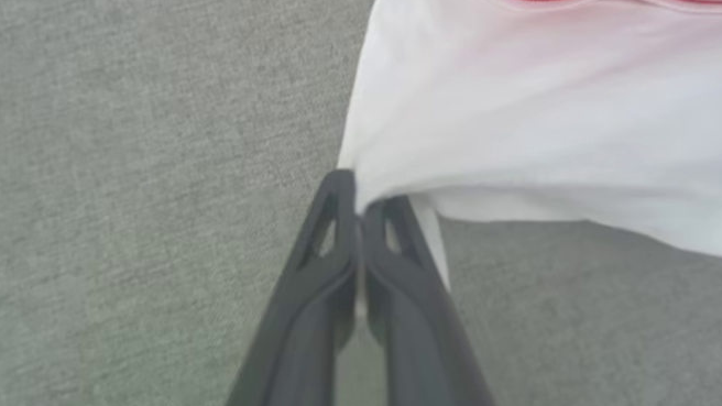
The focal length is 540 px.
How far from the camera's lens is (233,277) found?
0.149m

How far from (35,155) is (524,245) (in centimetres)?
14.3

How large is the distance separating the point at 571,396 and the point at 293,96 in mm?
114

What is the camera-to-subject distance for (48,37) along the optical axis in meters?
0.170

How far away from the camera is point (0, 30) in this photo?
17.1cm

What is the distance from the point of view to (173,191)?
0.155m

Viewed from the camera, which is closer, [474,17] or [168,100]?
[474,17]

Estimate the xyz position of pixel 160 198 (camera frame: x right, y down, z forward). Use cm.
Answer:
(-5.7, -0.1, 15.5)

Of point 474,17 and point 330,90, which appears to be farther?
point 330,90

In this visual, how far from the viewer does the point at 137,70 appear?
0.543 feet

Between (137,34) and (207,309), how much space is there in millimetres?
90

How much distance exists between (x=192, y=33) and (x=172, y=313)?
86 mm

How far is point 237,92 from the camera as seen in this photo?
0.162m

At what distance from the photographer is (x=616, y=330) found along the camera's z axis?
0.480 ft

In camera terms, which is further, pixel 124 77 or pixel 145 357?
pixel 124 77

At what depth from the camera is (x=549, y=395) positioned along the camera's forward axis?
14.3cm

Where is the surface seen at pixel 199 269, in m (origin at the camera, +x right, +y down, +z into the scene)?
(-0.044, 0.018, 0.150)

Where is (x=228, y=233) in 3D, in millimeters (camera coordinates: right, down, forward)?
(-37, 8, 151)

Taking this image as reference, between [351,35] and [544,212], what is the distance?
7.9 centimetres

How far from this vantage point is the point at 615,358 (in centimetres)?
14.5
